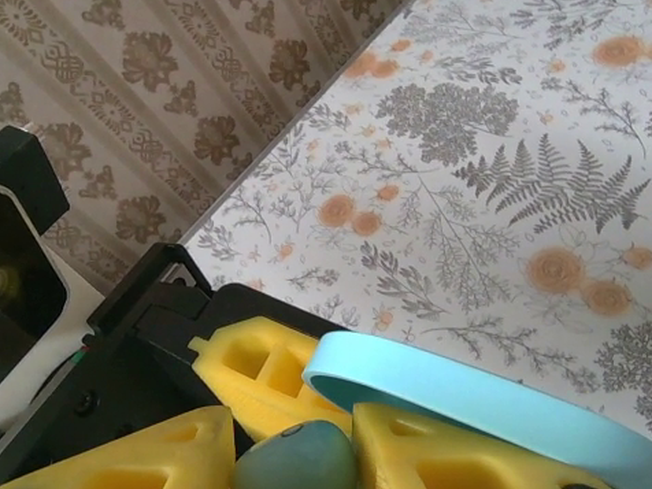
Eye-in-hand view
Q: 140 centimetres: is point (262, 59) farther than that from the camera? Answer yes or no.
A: No
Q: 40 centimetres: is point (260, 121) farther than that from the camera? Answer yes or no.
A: Yes
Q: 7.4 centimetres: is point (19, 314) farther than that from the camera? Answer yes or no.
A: Yes
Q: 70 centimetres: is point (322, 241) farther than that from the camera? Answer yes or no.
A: No
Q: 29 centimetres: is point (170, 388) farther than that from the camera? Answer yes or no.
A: No
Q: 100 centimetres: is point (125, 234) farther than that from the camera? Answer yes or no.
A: No
